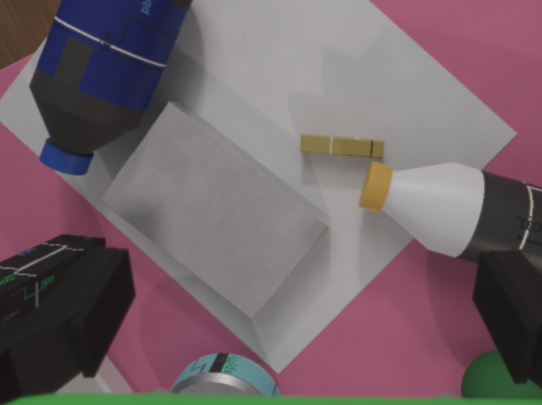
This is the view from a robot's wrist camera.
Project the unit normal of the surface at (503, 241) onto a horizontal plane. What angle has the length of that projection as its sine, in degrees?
11°
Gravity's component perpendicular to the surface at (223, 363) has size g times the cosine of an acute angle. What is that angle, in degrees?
90°
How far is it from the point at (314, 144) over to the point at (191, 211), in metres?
0.09 meters
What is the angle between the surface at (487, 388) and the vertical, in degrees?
34°
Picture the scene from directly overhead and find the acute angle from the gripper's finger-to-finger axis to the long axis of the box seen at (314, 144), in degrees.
4°
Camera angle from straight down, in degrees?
15°
